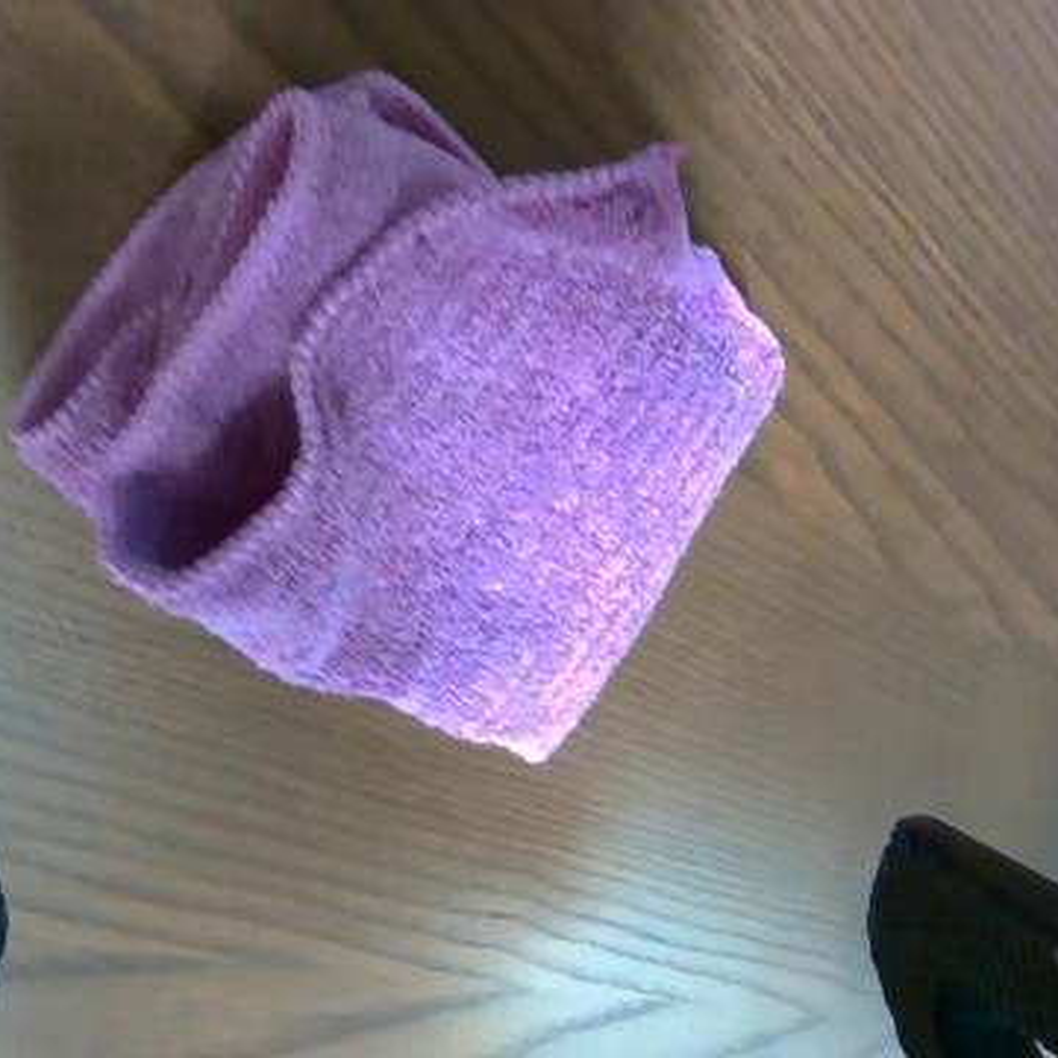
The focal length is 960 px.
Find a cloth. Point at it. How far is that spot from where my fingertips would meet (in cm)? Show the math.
Where the fingertips would meet: pixel (409, 869), depth ≈ 9.5 cm
Cloth: pixel (401, 395), depth ≈ 16.9 cm
Ahead = object depth - fingertip depth = 16.9 - 9.5 = 7.4 cm
Right of the fingertips ≈ -0.2 cm
Down from the fingertips ≈ -5.8 cm
Straight-line distance = √(ahead² + right² + down²) = √(7.4² + (-0.2)² + (-5.8)²) = 9.4 cm
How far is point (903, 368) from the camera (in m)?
0.306
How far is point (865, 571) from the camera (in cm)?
33.1
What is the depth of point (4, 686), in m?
0.205
